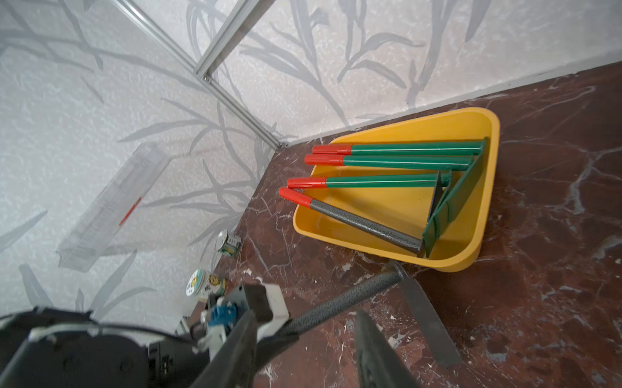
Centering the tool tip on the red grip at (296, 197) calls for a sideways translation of 0.020 m to the left.
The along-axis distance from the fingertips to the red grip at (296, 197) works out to 0.385 m.
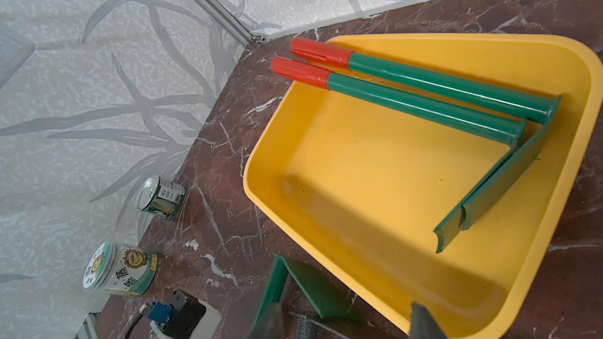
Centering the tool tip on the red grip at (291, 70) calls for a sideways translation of 0.077 m to the left.
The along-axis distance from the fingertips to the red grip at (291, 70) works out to 0.349 m.
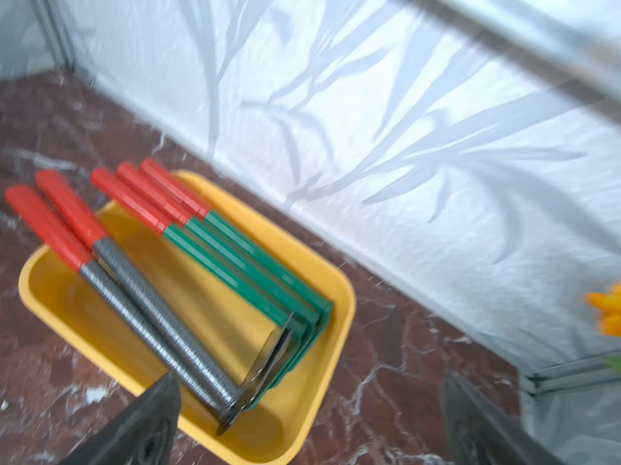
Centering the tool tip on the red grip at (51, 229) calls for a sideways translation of 0.287 m to the left.
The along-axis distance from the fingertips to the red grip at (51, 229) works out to 0.196 m.
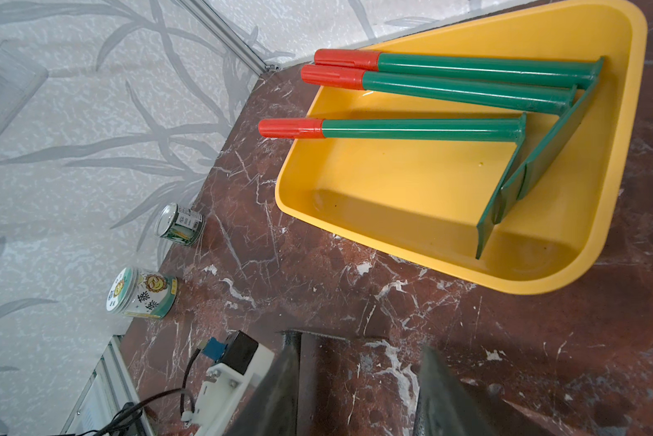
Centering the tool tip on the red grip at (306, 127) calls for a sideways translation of 0.071 m to the left.
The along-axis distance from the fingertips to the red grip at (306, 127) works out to 0.312 m.
